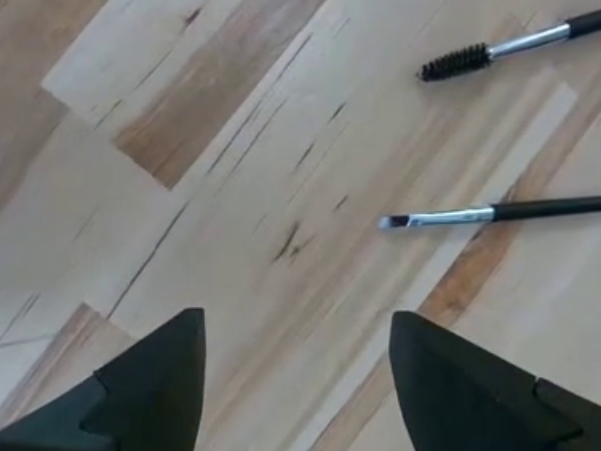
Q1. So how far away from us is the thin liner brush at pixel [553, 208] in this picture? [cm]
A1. About 18.6 cm from the camera.

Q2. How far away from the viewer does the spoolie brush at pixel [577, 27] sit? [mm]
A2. Roughly 180 mm from the viewpoint.

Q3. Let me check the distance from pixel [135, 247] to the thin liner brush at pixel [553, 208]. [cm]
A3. Somewhere around 14.1 cm.

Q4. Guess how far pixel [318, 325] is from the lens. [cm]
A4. The camera is 16.5 cm from pixel [318, 325].

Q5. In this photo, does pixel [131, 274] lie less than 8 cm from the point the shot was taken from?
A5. no

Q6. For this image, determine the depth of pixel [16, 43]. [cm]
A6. Approximately 12.8 cm.

